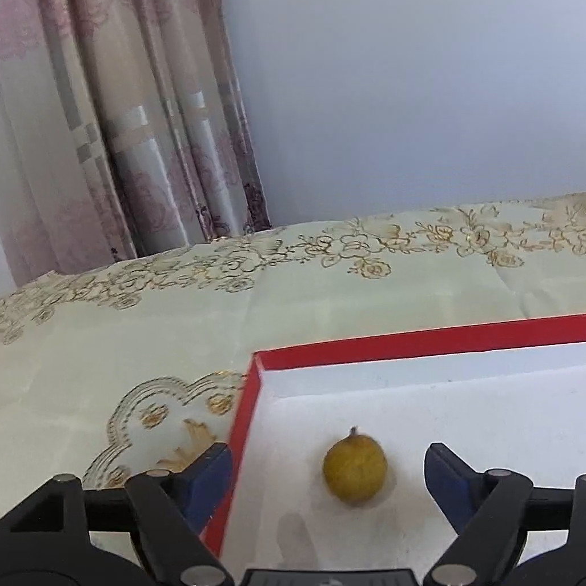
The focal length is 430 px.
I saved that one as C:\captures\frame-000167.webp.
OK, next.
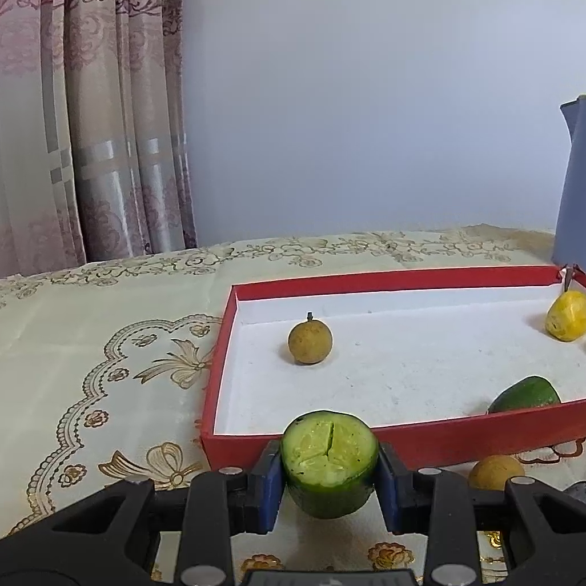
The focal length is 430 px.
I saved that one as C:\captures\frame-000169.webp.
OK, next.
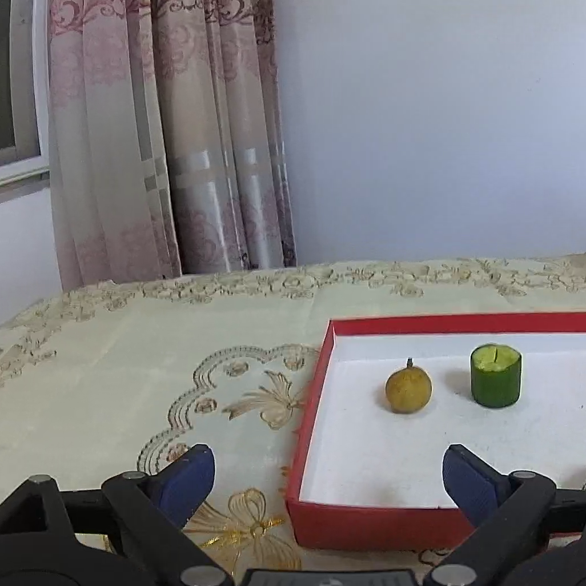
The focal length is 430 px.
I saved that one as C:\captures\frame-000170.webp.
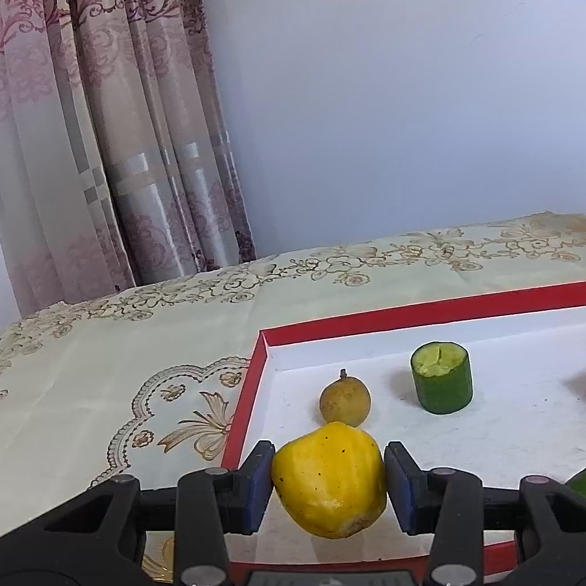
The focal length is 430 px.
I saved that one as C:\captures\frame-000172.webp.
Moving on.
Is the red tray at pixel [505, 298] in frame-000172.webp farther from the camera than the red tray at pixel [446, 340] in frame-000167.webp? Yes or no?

Yes

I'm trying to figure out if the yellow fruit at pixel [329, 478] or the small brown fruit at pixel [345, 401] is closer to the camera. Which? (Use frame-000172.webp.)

yellow fruit

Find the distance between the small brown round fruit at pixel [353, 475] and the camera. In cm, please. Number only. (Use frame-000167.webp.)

18.4

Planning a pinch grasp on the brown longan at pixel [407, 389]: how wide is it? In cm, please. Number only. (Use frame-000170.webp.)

3.3

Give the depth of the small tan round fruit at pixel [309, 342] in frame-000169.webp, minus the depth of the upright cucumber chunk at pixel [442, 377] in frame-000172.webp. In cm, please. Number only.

5.2

